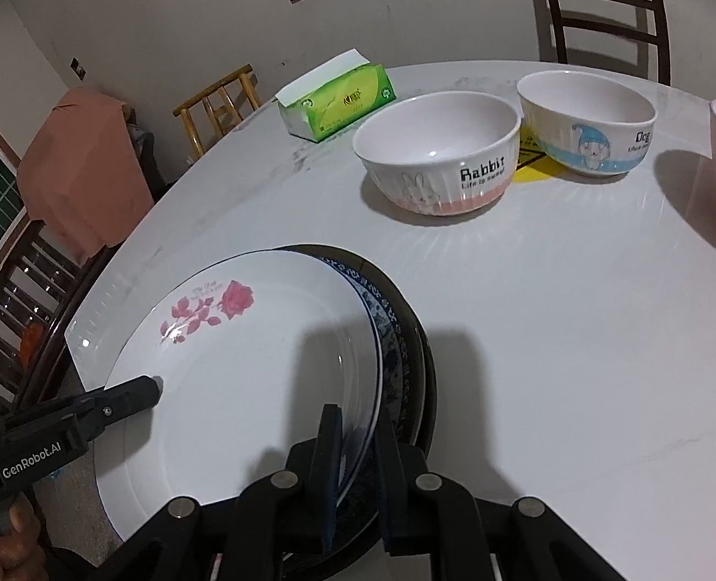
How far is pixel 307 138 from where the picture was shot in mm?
411

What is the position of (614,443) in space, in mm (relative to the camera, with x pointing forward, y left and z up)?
(105, -116, -64)

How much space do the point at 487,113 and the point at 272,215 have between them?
0.22 meters

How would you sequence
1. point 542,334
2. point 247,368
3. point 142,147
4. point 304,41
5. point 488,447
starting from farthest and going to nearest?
point 142,147
point 304,41
point 247,368
point 542,334
point 488,447

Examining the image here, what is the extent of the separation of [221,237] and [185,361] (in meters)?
0.19

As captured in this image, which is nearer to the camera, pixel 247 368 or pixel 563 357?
pixel 563 357

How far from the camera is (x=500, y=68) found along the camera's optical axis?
39.4cm

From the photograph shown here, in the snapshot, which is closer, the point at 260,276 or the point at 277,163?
the point at 260,276

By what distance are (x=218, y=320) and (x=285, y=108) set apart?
0.32m

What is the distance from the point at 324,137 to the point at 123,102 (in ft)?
7.52

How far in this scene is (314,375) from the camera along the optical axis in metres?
0.16

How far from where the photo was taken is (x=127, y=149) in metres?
1.60

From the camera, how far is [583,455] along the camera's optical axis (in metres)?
0.11

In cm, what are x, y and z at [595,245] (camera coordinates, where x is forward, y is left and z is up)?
(16.9, -14.7, 3.2)

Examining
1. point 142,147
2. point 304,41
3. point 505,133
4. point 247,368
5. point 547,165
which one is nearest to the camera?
point 247,368

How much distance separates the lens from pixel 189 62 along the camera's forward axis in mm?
1255

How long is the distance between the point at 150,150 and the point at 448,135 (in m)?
2.51

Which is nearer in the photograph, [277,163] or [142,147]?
[277,163]

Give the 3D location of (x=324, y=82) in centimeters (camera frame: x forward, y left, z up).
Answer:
(36.8, 4.1, 26.8)

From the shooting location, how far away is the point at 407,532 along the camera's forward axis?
0.189ft

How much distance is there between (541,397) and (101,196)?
2274 mm

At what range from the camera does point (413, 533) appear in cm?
5.7

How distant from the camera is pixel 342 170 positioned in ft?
1.06
